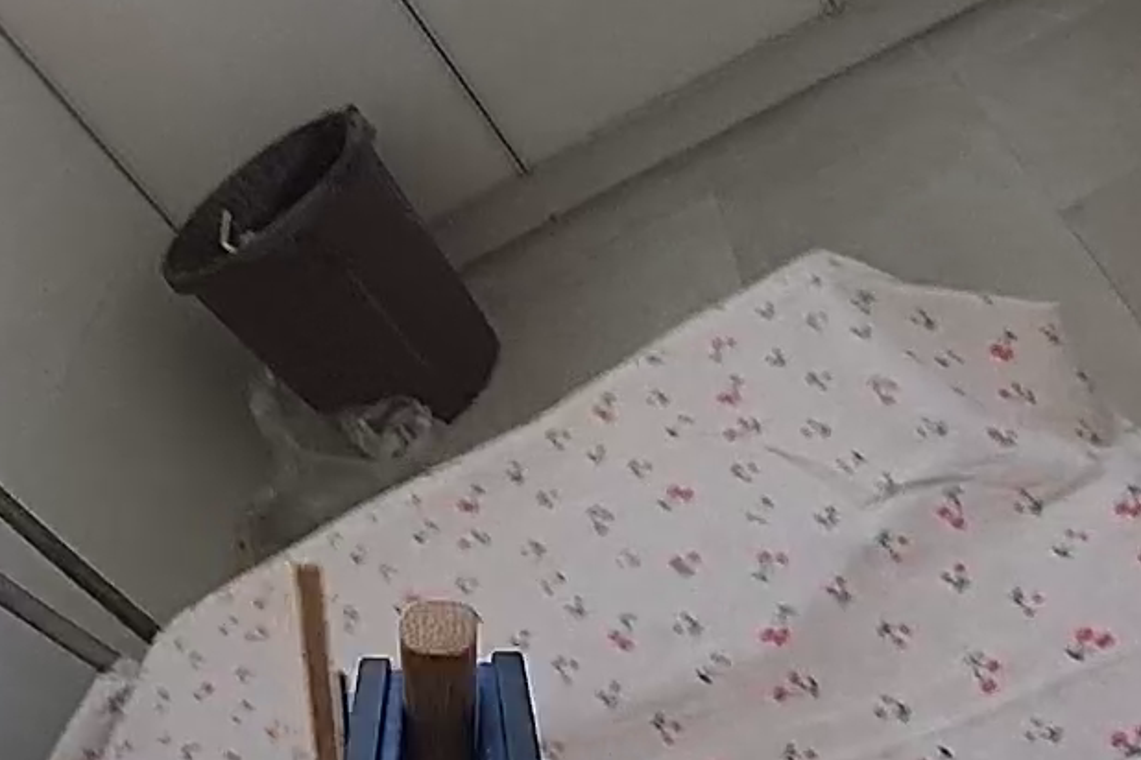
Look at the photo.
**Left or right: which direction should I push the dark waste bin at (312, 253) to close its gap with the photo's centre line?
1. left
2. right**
2

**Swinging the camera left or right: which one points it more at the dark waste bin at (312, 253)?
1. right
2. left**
2

